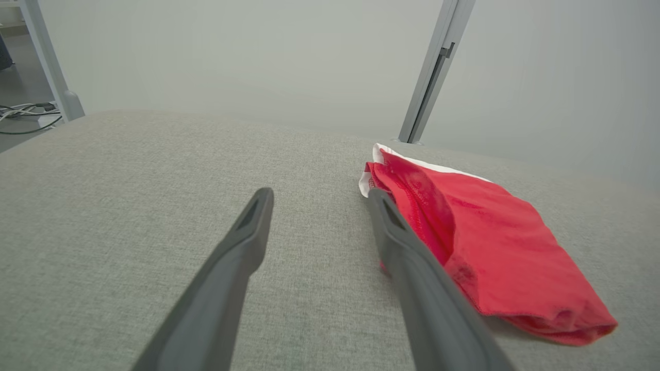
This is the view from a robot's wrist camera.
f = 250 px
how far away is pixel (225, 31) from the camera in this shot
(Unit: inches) roughly 23.6 inches
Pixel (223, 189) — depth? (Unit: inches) roughly 9.9 inches
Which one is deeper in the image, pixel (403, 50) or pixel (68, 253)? pixel (403, 50)
